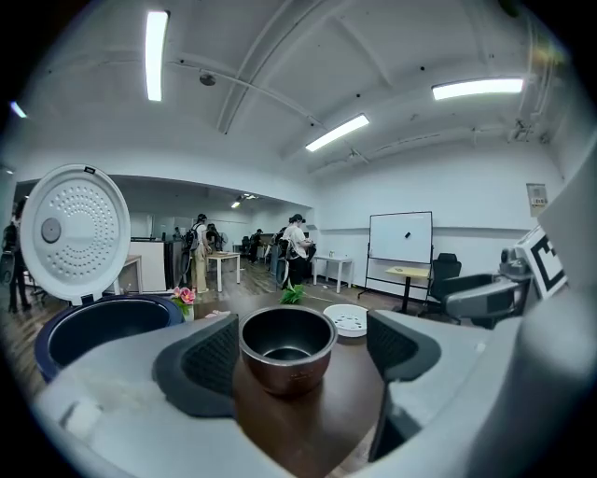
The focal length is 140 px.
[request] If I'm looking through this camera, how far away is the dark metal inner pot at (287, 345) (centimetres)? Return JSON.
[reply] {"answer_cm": 37.4}
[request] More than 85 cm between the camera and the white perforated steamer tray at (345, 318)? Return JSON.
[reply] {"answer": false}
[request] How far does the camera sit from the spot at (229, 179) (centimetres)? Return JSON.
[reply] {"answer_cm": 251.9}
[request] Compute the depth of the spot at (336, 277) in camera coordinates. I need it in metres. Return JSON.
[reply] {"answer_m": 3.625}
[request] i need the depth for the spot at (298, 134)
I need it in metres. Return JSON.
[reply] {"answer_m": 2.570}
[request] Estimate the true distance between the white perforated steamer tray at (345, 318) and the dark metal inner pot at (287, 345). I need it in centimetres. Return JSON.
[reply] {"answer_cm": 31.1}
